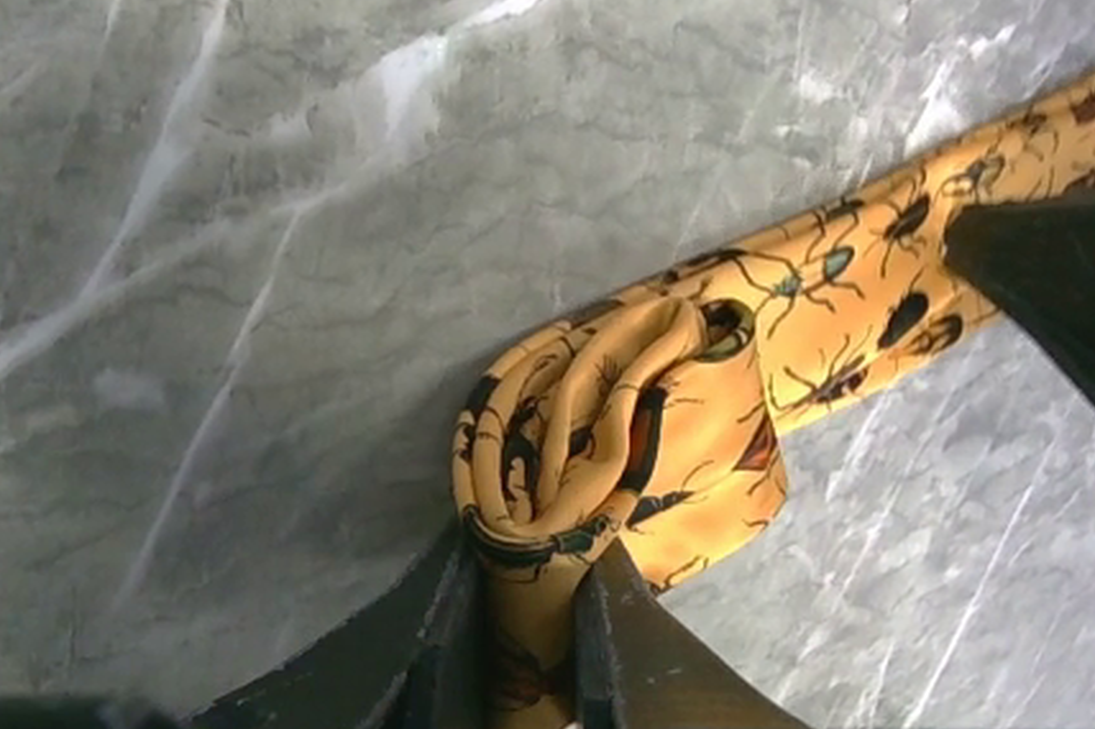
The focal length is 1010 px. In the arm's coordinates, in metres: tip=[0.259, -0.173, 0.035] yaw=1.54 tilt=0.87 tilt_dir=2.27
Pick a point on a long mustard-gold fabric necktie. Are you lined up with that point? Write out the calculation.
Long mustard-gold fabric necktie: pixel (628, 423)
Where the gripper would land if lowered straight down: (441, 481)
Offset right in the picture ≈ 0.008 m
Offset up in the picture ≈ 0.019 m
Picture right, in the arm's axes = (cos(yaw), sin(yaw)) = (cos(1.54), sin(1.54)) = (0.031, 1.000)
Picture up, in the arm's axes = (-sin(yaw), cos(yaw)) = (-1.000, 0.031)
Move = offset right * picture right + offset up * picture up = 0.008 * (0.031, 1.000) + 0.019 * (-1.000, 0.031) = (-0.019, 0.009) m
Target = tip + move = (0.259, -0.173) + (-0.019, 0.009) = (0.240, -0.164) m
Distance to move = sqrt((-0.019)^2 + 0.009^2) = 0.021 m
Lined up (within 0.02 m)? 0.021 >= 0.02, so no
